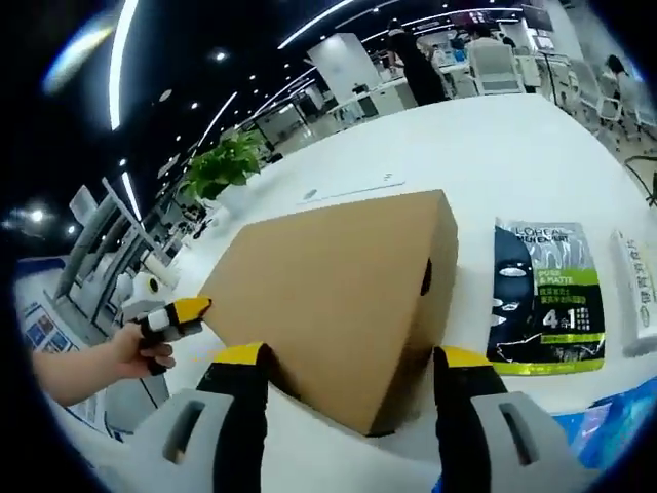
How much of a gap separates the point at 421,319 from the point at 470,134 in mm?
462

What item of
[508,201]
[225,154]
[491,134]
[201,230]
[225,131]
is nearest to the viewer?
[508,201]

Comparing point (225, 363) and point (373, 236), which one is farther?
point (373, 236)

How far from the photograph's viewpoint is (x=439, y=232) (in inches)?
4.62

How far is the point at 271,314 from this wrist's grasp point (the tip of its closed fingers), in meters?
0.06

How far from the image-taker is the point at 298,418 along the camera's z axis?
0.16 meters

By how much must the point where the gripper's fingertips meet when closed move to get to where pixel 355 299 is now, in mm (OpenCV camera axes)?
(-6, -32, -23)

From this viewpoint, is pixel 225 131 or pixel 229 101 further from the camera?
pixel 225 131

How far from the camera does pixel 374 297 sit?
10.1 centimetres

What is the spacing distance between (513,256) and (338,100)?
19.375 ft

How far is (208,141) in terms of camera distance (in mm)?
4389

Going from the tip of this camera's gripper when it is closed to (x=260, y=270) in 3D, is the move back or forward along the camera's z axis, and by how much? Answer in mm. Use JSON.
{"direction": "forward", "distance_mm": 45}

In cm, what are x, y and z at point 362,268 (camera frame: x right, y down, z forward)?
(0.9, 0.9, 11.6)

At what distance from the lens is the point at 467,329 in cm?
15.2

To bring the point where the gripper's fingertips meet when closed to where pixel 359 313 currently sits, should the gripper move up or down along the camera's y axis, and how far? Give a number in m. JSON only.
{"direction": "up", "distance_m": 0.026}

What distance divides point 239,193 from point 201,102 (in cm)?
440.5

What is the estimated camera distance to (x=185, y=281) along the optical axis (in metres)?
0.65

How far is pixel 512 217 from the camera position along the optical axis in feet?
0.64

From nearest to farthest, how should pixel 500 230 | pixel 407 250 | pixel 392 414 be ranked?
pixel 392 414 → pixel 407 250 → pixel 500 230

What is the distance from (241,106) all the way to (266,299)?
6.37 metres

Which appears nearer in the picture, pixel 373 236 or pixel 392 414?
pixel 392 414

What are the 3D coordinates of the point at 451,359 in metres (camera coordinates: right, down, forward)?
(0.051, 0.053, 0.087)

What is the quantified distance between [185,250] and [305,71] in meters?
5.57

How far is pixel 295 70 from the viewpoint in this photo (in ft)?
13.42

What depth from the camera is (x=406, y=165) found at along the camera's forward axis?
0.39m

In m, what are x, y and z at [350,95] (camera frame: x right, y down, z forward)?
(0.116, -3.932, 4.395)

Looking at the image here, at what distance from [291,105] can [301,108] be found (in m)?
0.30
